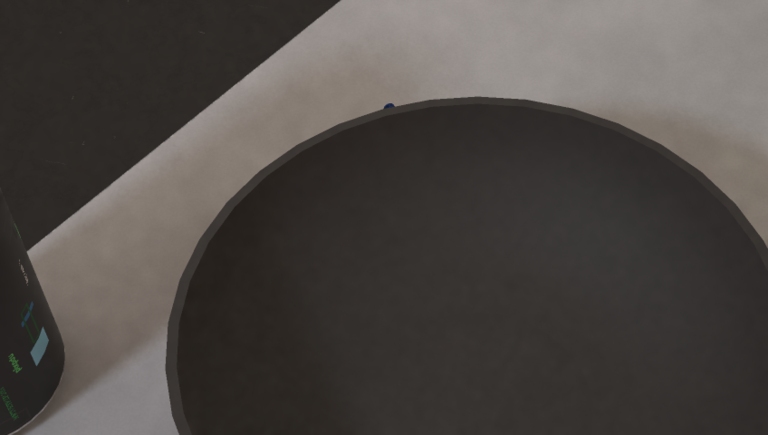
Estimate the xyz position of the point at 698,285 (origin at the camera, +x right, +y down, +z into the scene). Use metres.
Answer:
(0.091, 0.020, 0.398)

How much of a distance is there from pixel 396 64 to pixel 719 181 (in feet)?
0.399

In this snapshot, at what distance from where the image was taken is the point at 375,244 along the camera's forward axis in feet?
1.394

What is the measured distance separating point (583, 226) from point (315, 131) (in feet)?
0.346

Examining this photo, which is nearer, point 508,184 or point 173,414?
point 173,414

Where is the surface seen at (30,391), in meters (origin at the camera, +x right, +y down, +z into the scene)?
(-0.102, 0.050, 0.395)

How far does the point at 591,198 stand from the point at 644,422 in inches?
2.80

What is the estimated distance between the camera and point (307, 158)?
40.9 cm

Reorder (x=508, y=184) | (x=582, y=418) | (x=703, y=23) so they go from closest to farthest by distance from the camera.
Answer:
1. (x=582, y=418)
2. (x=508, y=184)
3. (x=703, y=23)

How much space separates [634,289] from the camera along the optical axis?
0.411m

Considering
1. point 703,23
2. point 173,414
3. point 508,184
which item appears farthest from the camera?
point 703,23

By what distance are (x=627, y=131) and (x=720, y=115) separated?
0.079 metres

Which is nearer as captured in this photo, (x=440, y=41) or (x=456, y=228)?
(x=456, y=228)

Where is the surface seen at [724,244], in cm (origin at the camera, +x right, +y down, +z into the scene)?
(9.7, 0.8, 39.0)

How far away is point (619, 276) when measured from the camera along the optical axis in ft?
1.360

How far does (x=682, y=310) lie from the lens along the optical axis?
0.400 metres

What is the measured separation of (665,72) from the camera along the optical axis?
1.591 ft

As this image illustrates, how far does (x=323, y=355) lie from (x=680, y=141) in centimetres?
14.6

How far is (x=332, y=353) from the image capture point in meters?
0.411

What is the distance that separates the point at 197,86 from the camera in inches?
59.50

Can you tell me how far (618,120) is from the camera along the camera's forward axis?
47.2 cm

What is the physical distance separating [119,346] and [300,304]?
0.194 feet

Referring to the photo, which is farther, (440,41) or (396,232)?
(440,41)
